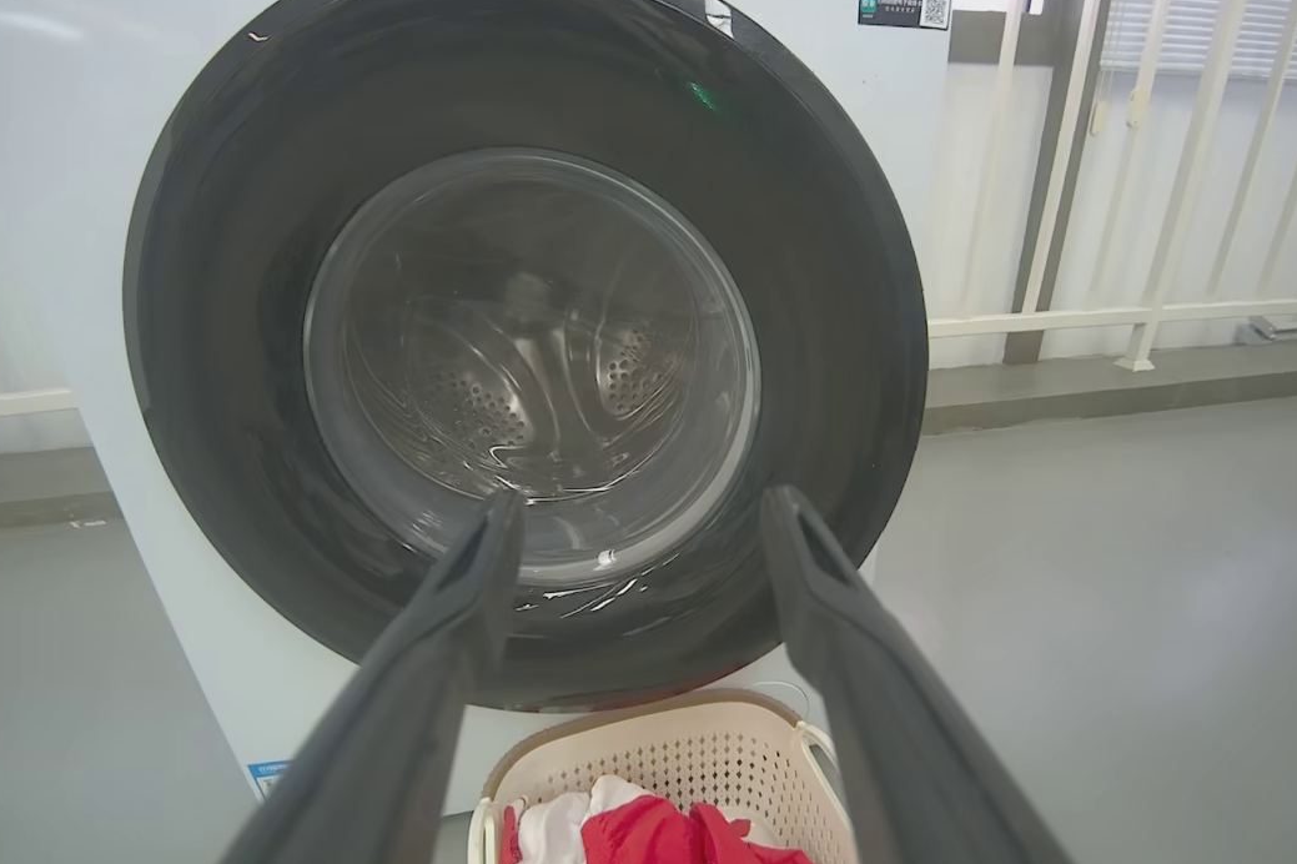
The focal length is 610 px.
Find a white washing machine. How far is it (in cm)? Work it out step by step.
Location: (462, 241)
Endpoints: (75, 392), (923, 392)
Apparent size = 923 − 75 = 848 px
Real size ≈ 54.4 cm
Depth = focal length × real size / apparent size = 610 × 54.4 / 848 = 39.1 cm
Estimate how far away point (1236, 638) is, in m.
0.822
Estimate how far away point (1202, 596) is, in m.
0.906
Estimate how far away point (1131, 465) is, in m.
1.304
